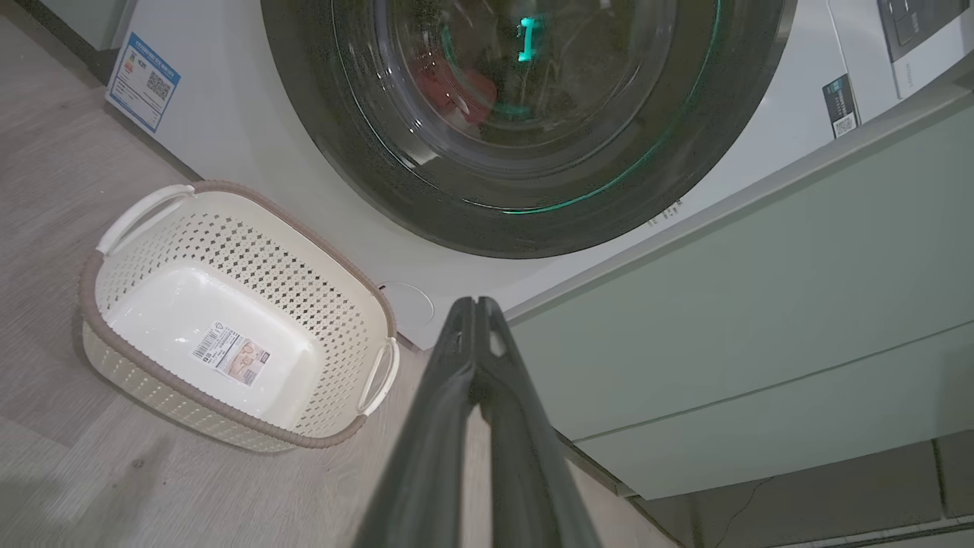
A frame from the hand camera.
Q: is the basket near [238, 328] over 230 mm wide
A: Yes.
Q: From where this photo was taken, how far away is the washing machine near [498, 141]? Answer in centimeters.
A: 46.7 cm.
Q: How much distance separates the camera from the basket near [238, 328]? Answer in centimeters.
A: 50.5 cm.
